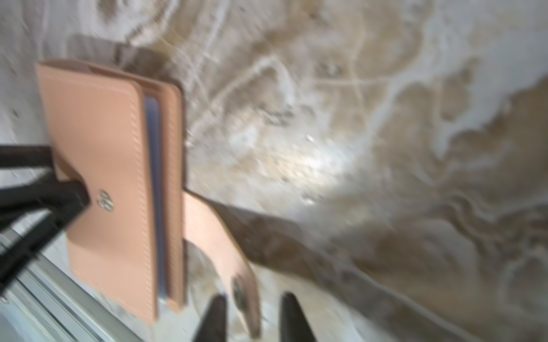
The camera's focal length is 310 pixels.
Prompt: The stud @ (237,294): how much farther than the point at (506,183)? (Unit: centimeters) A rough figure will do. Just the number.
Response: 4

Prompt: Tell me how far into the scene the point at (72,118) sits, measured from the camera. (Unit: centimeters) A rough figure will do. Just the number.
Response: 13

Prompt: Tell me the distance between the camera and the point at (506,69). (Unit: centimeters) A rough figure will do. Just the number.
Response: 7

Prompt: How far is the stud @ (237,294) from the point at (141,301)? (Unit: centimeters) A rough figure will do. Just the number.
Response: 6

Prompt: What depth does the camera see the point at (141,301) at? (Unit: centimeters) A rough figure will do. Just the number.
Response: 14

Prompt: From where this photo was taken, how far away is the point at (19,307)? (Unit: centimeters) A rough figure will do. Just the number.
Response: 32

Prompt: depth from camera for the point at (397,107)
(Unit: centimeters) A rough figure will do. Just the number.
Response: 8

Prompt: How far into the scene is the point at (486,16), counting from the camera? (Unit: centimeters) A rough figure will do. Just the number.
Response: 6

